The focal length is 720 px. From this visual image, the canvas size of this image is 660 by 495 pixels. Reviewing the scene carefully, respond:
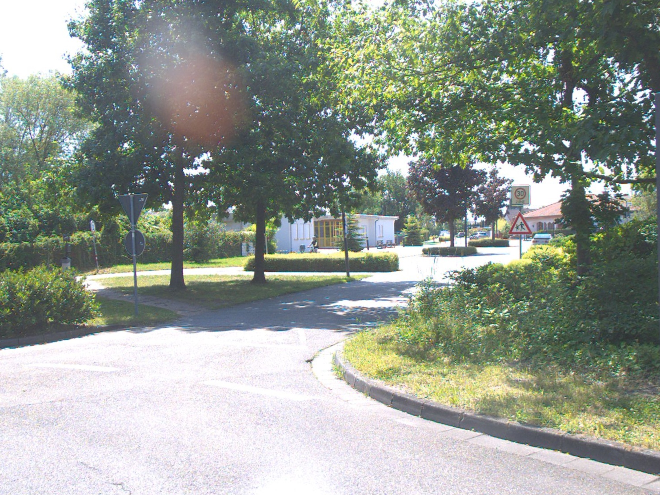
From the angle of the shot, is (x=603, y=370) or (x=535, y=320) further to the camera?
(x=535, y=320)

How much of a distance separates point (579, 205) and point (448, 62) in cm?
488

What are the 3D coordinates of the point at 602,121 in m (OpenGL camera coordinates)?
(3.92, 1.74, -10.39)

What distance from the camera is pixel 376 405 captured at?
292 inches

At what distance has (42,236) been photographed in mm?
35702

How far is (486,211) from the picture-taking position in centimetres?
7671

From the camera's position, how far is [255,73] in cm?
1755

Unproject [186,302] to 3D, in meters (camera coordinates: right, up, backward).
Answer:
(-4.04, -1.48, -20.07)

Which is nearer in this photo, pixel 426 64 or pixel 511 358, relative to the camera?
pixel 511 358

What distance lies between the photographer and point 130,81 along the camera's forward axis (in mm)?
22989

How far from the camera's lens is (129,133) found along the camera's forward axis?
19766 millimetres

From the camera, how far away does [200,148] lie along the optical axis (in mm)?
21211

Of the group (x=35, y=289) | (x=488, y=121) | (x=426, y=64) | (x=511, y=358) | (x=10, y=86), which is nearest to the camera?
(x=511, y=358)

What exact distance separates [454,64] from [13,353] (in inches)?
317

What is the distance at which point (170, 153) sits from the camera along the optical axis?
21.2 m

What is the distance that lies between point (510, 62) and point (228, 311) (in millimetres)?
9017

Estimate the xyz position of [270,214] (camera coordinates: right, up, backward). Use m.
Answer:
(-2.35, 1.23, -28.18)

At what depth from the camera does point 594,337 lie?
868 cm

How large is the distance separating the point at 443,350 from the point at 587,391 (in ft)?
8.56

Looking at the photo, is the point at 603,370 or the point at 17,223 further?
the point at 17,223

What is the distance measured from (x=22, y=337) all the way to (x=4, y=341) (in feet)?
1.41

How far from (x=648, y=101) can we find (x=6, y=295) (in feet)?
36.6

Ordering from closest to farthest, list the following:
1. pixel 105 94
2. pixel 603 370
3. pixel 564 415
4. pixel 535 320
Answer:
pixel 564 415 → pixel 603 370 → pixel 535 320 → pixel 105 94
